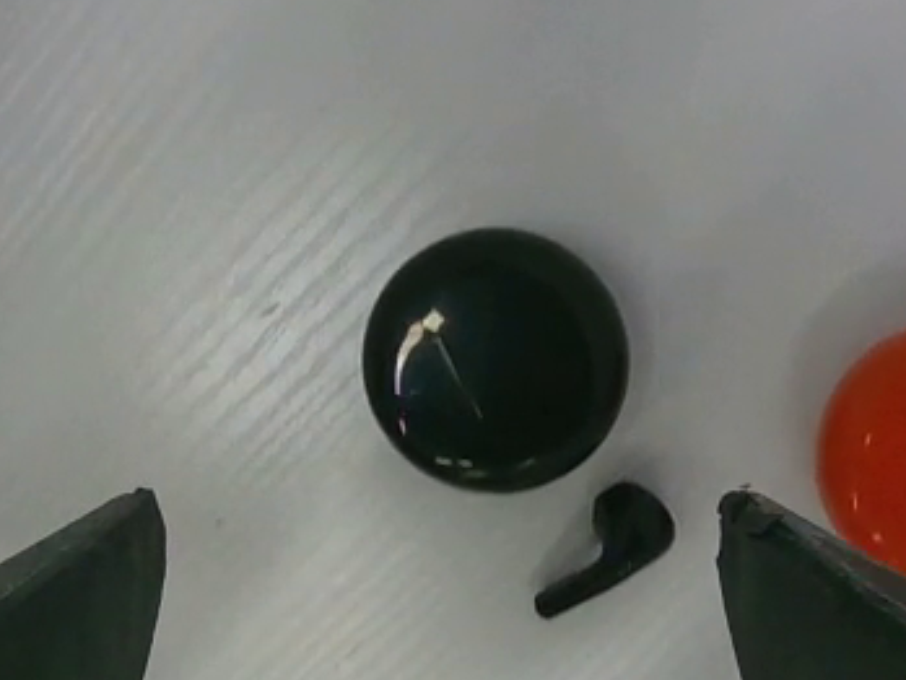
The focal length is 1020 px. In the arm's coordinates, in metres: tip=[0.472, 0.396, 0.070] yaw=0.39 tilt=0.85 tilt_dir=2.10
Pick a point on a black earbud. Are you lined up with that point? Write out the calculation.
Black earbud: pixel (634, 525)
Spot straight below the gripper: (470, 481)
Error right in the picture ~ 0.030 m
Error up in the picture ~ -0.009 m
Picture right, in the arm's axes = (cos(yaw), sin(yaw)) = (cos(0.39), sin(0.39)) = (0.925, 0.380)
Picture up, in the arm's axes = (-sin(yaw), cos(yaw)) = (-0.380, 0.925)
Move = error right * picture right + error up * picture up = 0.030 * (0.925, 0.380) + (-0.009) * (-0.380, 0.925) = (0.031, 0.003) m
New position = tip + move = (0.472, 0.396) + (0.031, 0.003) = (0.503, 0.399) m
Length of the move = sqrt(0.031**2 + 0.003**2) = 0.031 m
Lined up (within 0.02 m)? 0.031 >= 0.02, so no
